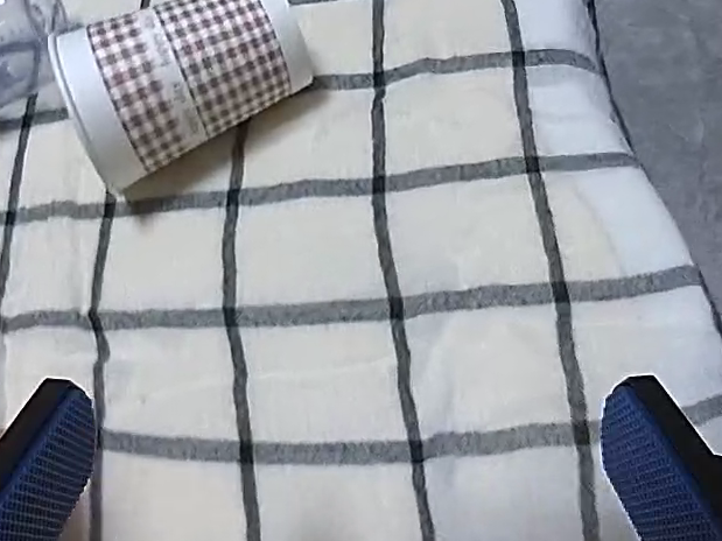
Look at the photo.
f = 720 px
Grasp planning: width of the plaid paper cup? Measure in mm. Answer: About 56 mm, judging by the image.
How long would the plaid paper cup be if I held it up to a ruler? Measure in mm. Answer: Looks like 93 mm.
